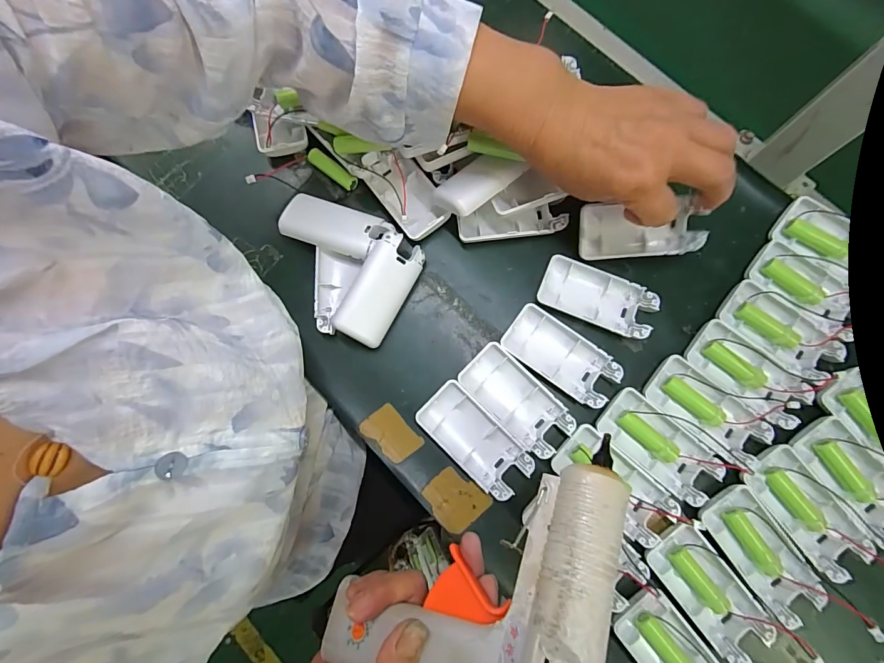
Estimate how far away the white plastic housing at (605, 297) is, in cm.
34.5
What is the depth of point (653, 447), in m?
0.31
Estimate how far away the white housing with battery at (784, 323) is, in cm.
33.4
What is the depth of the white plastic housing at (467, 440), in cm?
32.8
